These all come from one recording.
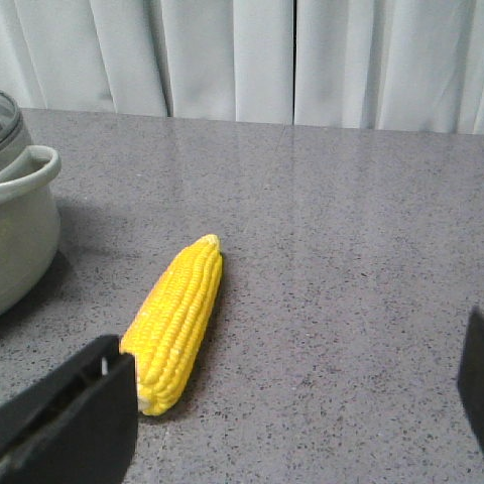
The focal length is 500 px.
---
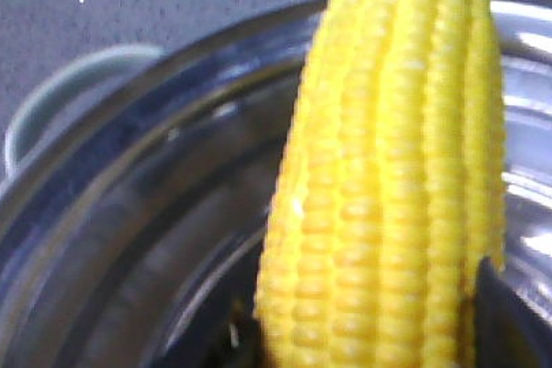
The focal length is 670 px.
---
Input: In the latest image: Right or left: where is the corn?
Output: right
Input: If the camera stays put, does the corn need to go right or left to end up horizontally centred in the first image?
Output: right
